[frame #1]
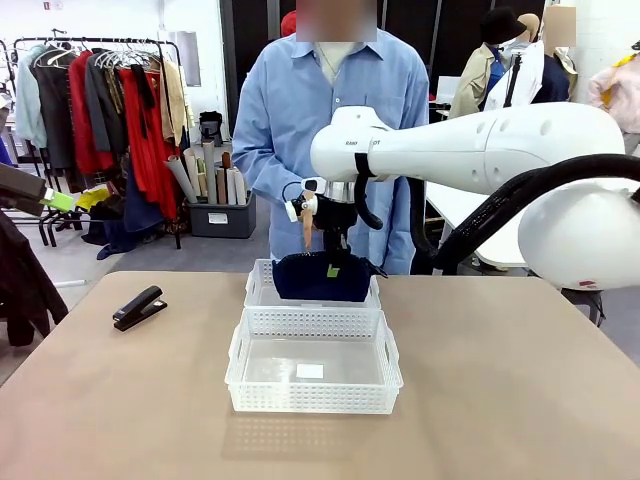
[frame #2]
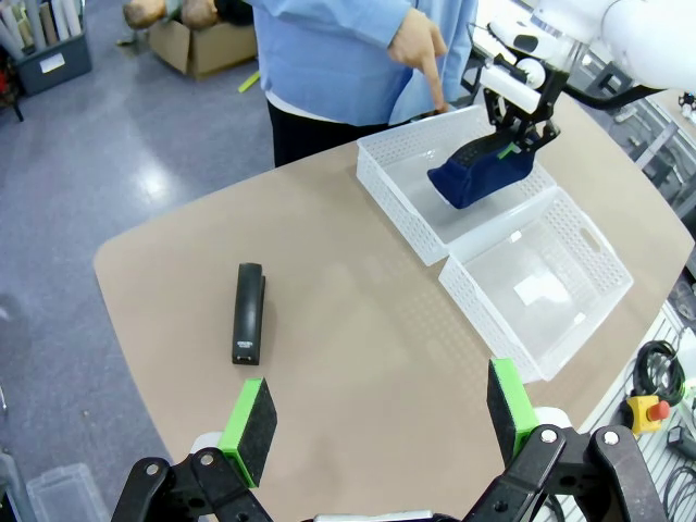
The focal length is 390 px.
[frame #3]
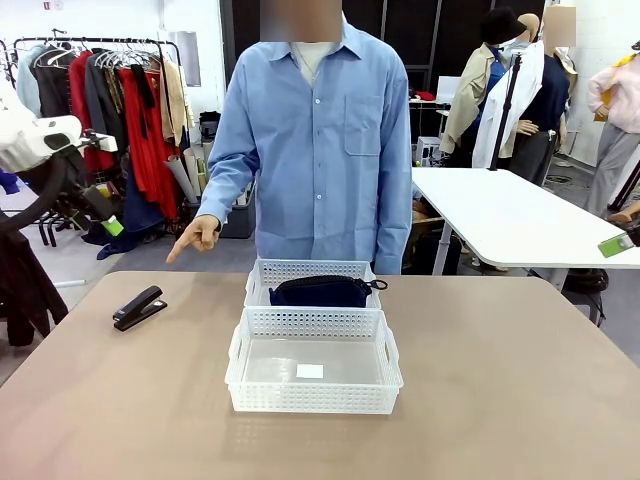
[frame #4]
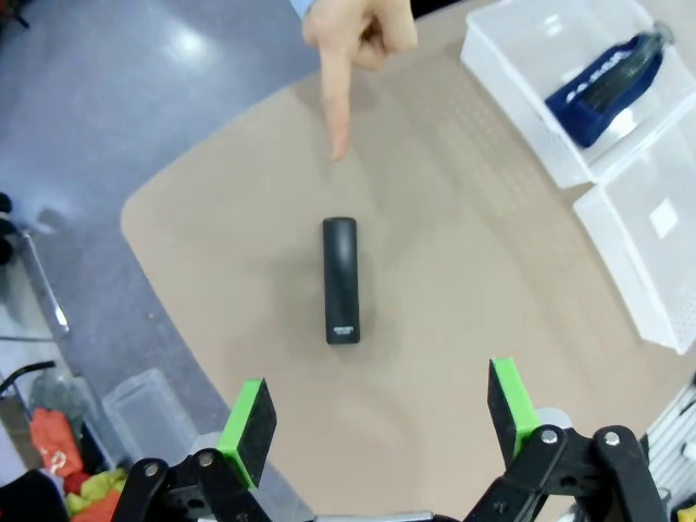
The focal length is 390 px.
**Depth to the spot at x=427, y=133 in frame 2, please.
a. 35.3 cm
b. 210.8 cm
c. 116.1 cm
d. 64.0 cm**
d

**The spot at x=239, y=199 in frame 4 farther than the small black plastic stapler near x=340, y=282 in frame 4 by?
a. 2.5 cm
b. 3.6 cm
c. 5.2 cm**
c

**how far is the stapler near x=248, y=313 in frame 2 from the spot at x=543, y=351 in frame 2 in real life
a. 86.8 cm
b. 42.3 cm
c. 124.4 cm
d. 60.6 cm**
b

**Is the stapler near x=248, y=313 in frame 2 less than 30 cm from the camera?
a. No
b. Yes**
a

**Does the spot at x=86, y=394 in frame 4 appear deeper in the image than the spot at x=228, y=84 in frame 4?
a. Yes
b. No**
b

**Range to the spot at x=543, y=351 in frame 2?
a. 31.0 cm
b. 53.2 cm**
b

